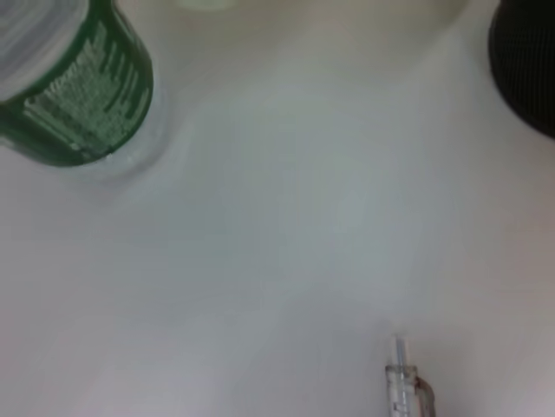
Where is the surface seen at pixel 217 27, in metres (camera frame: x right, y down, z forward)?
(-0.028, -0.077, 0.223)

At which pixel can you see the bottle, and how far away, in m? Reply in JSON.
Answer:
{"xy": [76, 87], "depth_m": 0.144}

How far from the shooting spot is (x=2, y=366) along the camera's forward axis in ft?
0.66

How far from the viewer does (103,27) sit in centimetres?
14.4

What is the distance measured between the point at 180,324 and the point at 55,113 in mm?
91

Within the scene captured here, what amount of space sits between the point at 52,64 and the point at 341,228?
114 millimetres

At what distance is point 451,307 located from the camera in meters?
0.19

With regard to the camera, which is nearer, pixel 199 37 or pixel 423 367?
pixel 423 367

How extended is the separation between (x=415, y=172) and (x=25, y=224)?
15.5cm

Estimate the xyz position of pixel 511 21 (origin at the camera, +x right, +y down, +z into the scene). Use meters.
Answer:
(0.084, -0.070, 0.197)

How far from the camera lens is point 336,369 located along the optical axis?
0.19m

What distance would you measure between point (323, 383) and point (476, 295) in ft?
0.21

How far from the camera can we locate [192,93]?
21.7 centimetres

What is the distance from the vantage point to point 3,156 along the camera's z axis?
217 mm

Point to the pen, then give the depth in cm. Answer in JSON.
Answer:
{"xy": [401, 382], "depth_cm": 18.6}

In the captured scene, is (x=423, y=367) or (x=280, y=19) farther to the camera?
(x=280, y=19)

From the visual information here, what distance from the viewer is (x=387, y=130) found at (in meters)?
0.21

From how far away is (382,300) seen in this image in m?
0.20
